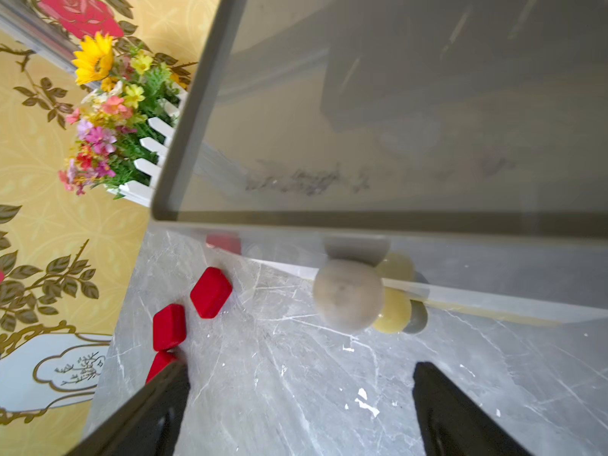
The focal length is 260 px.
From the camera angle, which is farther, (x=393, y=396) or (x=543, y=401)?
(x=393, y=396)

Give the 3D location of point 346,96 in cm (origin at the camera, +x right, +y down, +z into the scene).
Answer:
(1.5, -4.4, 9.3)

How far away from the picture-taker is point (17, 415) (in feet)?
1.448

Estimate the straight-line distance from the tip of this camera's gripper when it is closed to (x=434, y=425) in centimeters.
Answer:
4.7

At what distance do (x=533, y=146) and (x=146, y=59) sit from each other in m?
0.476

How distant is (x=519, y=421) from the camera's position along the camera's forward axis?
20.0 cm

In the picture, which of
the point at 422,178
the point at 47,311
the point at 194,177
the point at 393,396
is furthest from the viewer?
the point at 47,311

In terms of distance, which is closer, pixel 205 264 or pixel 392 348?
pixel 392 348

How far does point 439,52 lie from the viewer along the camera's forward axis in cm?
8.0

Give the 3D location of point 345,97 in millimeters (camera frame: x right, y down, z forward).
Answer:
(15, -44, 93)

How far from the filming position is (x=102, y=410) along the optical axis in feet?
1.491

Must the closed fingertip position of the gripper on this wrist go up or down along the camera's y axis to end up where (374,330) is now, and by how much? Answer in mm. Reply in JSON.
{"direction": "down", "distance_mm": 48}

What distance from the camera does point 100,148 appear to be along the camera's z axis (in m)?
0.373

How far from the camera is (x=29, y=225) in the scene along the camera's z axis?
45.8 centimetres

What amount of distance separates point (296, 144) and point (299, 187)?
0.057 feet

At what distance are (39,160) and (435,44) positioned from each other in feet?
2.214

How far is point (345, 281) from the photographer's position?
0.099 m

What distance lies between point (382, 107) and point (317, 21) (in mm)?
58

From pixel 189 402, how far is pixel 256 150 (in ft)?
1.288

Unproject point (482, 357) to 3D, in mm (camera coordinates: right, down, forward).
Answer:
(150, 102, 221)

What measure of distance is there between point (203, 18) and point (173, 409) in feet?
1.664

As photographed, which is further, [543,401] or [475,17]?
[543,401]

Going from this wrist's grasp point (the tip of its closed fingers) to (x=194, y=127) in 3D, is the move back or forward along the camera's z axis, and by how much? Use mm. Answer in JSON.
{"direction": "forward", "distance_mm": 46}

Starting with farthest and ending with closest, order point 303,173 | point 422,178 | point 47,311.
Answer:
point 47,311 → point 303,173 → point 422,178

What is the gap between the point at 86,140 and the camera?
1.228 feet

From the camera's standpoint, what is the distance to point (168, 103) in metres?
0.441

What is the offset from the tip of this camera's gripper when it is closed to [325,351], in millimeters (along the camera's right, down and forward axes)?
(27, 78, 192)
